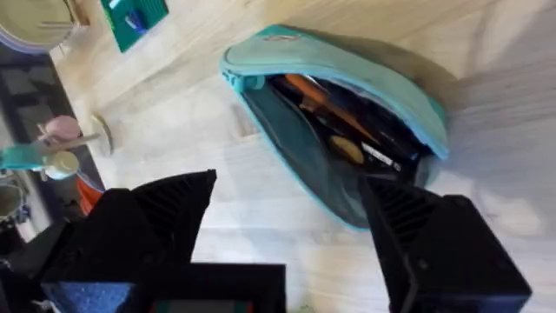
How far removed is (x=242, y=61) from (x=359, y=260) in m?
0.27

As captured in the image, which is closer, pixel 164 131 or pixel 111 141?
pixel 164 131

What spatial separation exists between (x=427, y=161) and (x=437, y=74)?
73 millimetres

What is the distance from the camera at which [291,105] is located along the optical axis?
0.987 ft

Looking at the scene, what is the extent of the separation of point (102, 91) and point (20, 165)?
0.644 feet

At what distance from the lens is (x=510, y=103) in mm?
240

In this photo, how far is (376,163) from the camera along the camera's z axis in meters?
0.29

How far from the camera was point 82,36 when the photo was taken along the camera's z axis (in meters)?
0.63

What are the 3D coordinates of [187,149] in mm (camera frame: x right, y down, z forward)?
(-156, -4, 526)

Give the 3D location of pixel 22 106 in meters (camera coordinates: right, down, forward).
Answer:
(-1.684, -0.291, 2.061)

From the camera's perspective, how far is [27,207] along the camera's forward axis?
1730mm

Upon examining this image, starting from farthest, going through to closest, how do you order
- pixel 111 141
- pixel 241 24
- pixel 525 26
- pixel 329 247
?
1. pixel 111 141
2. pixel 329 247
3. pixel 241 24
4. pixel 525 26

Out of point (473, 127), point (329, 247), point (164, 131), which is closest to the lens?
point (473, 127)

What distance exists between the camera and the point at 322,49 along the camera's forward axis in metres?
0.26

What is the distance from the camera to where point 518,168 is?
0.25 metres

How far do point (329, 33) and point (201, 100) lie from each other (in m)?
0.23

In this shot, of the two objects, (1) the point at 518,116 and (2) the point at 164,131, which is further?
(2) the point at 164,131

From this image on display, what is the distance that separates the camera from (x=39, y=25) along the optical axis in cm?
57.7

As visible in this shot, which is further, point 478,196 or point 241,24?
point 241,24

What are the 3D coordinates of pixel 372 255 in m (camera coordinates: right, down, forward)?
(0.104, 0.119, 0.365)

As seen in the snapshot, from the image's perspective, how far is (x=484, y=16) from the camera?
233mm

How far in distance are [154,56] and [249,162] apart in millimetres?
234

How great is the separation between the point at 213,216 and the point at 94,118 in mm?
375
